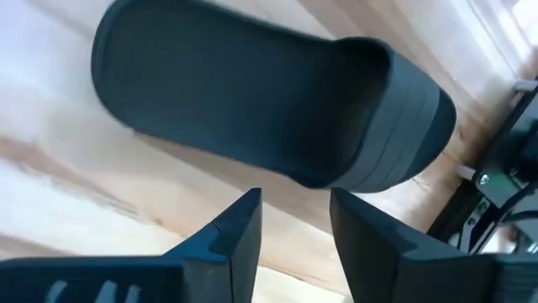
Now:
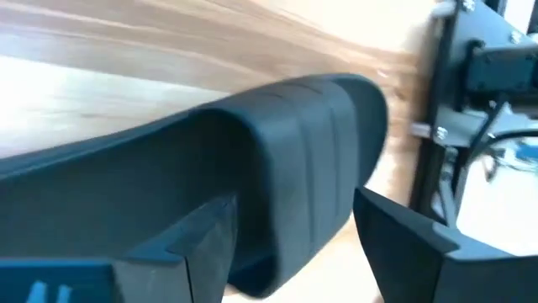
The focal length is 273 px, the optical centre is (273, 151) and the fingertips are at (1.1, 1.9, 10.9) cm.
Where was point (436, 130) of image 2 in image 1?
[481, 177]
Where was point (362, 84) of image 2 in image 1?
[448, 101]
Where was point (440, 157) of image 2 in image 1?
[474, 203]
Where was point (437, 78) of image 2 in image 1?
[497, 138]
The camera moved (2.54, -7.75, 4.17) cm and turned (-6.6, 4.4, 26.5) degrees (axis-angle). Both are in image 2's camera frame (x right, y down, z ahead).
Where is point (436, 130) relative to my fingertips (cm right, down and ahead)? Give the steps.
Same point in image 1: (481, 177)
Lens distortion: small
Corrected for the turn = (481, 177) rotated by (6.6, -4.4, -26.5) degrees = (436, 59)
Shift in y = 59 - 130 = -71 px
Pixels from centre = 59 - 151 = -92 px
Depth = (focal length × move down - pixels from centre × move ahead) / shift = (273 × (-7.75) - (-92) × 4.17) / (-71) = (-2115.75 - (-383.64)) / (-71) = -1732.11 / (-71) = 24.4 cm
Right of the camera ≈ 14.7 cm
Down from the camera ≈ -1.8 cm
From the fingertips = (right, down, depth) - fingertips = (14.7, -1.8, 24.4) - (1.1, 1.9, 10.9) = (13.6, -3.7, 13.5) cm
Is that point where the fingertips would close? no
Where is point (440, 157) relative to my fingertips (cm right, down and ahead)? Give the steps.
Same point in image 1: (474, 203)
Lens distortion: small
Corrected for the turn = (474, 203) rotated by (6.6, -4.4, -26.5) degrees = (440, 85)
Shift in y = 85 - 157 = -72 px
Pixels from centre = 85 - 151 = -66 px
Depth = (focal length × move down - pixels from centre × move ahead) / shift = (273 × (-7.75) - (-66) × 4.17) / (-72) = (-2115.75 - (-275.22)) / (-72) = -1840.53 / (-72) = 25.6 cm
Right of the camera = (x - centre x) × depth / focal length = (440 - 273) × 25.6 / 273 = 15.7 cm
Down from the camera = (y - centre y) × depth / focal length = (157 - 151) × 25.6 / 273 = 0.6 cm
From the fingertips = (right, down, depth) - fingertips = (15.7, 0.6, 25.6) - (1.1, 1.9, 10.9) = (14.6, -1.3, 14.7) cm
Is that point where the fingertips would close? no
